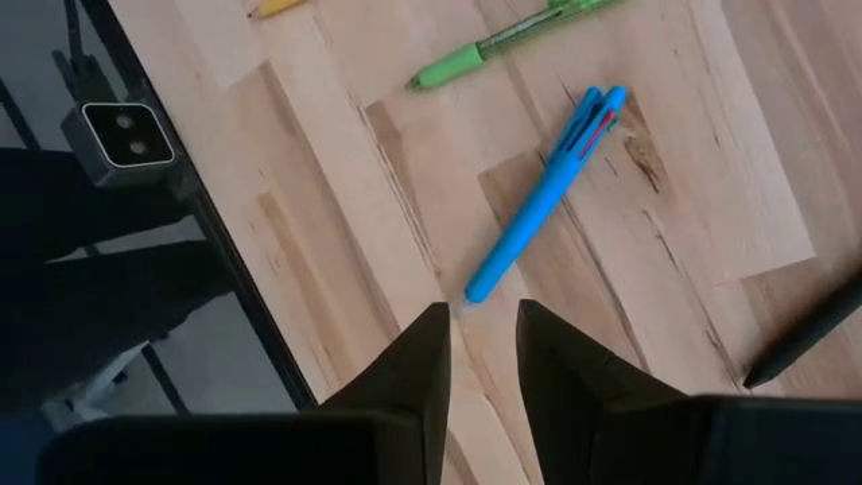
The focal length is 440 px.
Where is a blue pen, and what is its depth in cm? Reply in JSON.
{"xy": [597, 112], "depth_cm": 20.6}
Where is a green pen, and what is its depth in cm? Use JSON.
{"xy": [468, 58], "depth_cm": 22.1}
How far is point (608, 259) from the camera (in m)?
0.230
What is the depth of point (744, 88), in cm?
19.2
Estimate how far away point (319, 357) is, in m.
0.313
